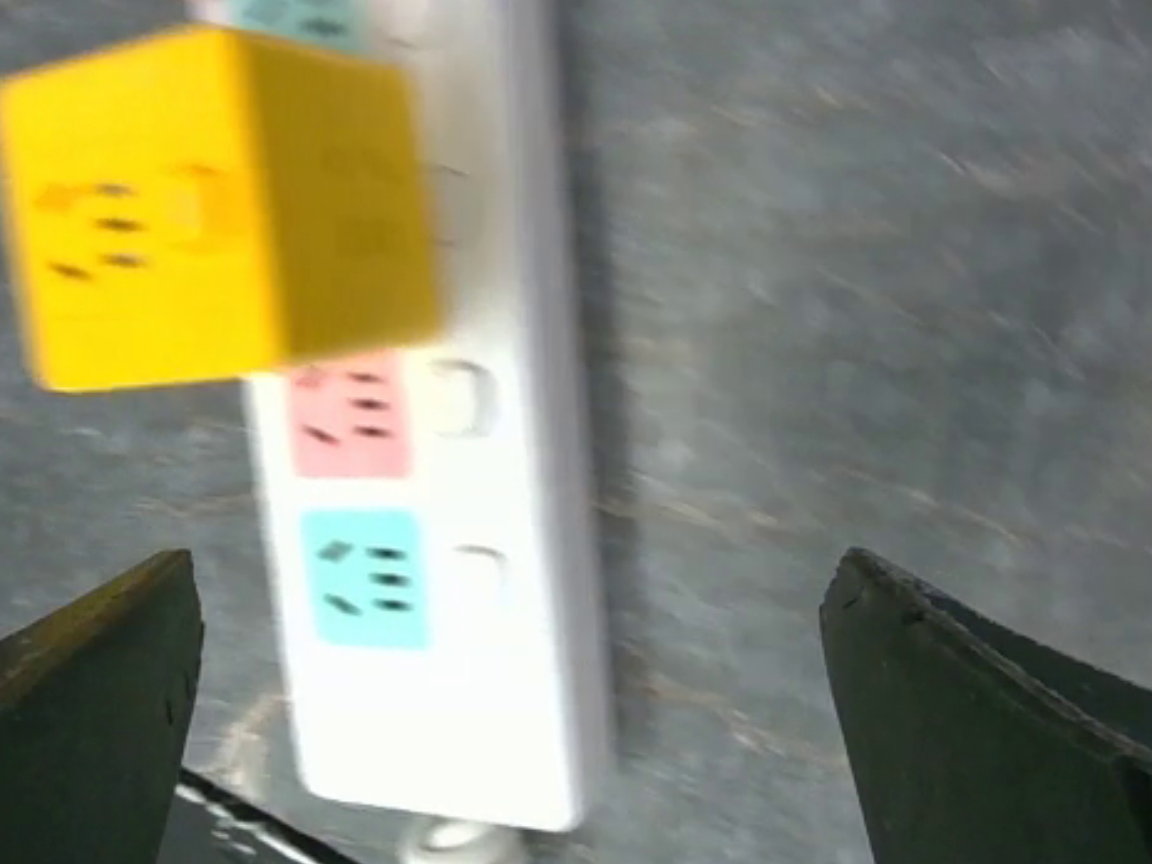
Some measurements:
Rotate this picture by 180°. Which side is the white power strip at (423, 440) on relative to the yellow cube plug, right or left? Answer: Left
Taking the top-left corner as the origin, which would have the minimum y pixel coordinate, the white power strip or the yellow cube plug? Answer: The yellow cube plug
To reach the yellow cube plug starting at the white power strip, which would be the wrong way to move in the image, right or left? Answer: Right
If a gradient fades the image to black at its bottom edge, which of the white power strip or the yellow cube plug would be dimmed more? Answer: The white power strip
